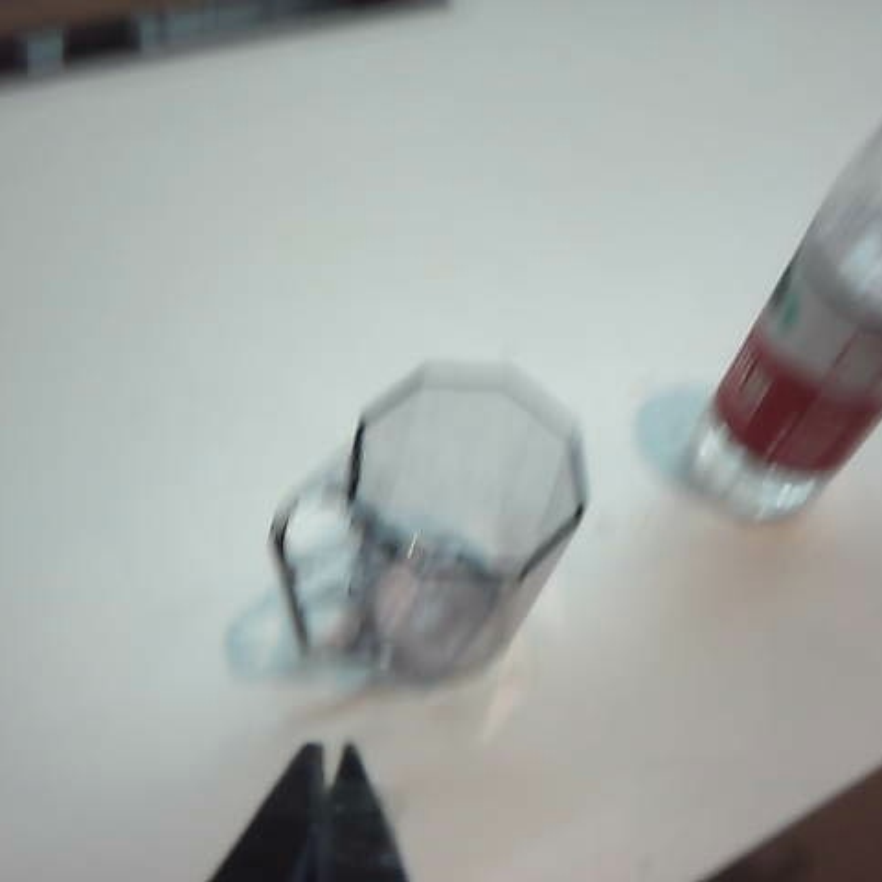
(1) How much space is there between your fingertips and the spot at (441, 524)? Answer in a sentence.
Solution: The gap is 28.2 centimetres.
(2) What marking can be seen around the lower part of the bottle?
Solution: It has a label with a wide dark red band.
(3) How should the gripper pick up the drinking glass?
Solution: Grip it gently but firmly around its sides and keep it upright, since it could break.
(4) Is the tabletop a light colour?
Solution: Yes, it is whitish.
